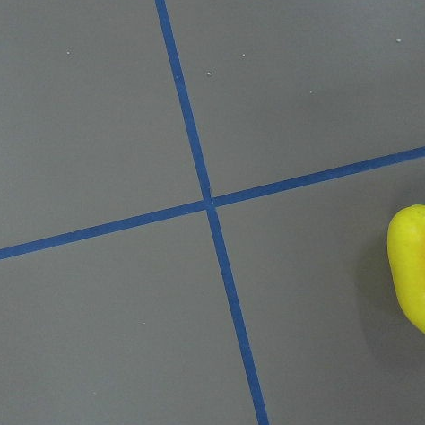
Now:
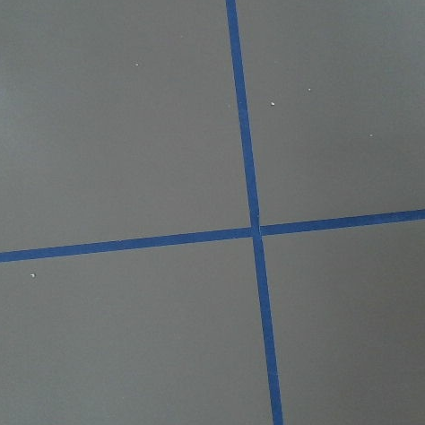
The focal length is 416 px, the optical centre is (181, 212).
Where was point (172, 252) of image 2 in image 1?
[127, 236]
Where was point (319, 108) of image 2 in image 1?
[256, 73]
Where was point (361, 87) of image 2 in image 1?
[295, 46]
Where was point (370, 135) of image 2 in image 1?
[310, 92]
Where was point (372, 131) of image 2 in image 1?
[311, 88]
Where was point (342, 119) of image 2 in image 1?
[280, 80]
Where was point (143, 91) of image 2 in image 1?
[78, 78]
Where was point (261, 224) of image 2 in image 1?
[213, 195]
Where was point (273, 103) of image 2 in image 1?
[209, 73]
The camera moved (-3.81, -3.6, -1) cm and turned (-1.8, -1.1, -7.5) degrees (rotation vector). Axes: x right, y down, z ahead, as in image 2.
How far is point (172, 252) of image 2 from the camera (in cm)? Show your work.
In image 1: (127, 236)
Lens distortion: small
Corrected for the turn = (127, 236) rotated by (1.8, 1.1, 7.5) degrees = (133, 216)
Parallax in x = 133 − 172 = -39 px
Pixels from centre = 133 − 181 = -48 px
Depth = (focal length × move right − pixels from centre × move ahead) ÷ parallax = (416 × (-3.81) − (-48) × (-1)) ÷ (-39) = (-1584.96 − 48) ÷ (-39) = -1632.96 ÷ (-39) = 41.9 cm
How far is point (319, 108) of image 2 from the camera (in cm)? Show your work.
In image 1: (256, 73)
Lens distortion: small
Corrected for the turn = (256, 73) rotated by (1.8, 1.1, 7.5) degrees = (284, 69)
Parallax in y = 69 − 108 = -39 px
Pixels from centre = 69 − 212 = -143 px
Depth = (focal length × move down − pixels from centre × move ahead) ÷ parallax = (416 × (-3.6) − (-143) × (-1)) ÷ (-39) = (-1497.6 − 143) ÷ (-39) = -1640.6 ÷ (-39) = 42.1 cm
